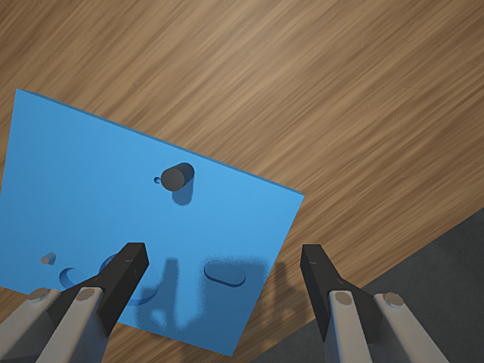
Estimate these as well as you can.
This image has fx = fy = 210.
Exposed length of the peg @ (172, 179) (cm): 2.8
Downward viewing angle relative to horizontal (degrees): 78
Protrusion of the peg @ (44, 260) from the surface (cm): 0.6
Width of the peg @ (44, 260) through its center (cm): 0.6
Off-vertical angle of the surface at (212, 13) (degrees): 90
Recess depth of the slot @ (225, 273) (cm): 0.3
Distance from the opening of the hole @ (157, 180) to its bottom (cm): 0.5
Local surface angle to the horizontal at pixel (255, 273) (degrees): 0
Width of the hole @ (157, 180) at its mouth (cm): 0.5
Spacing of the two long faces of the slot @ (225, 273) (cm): 1.9
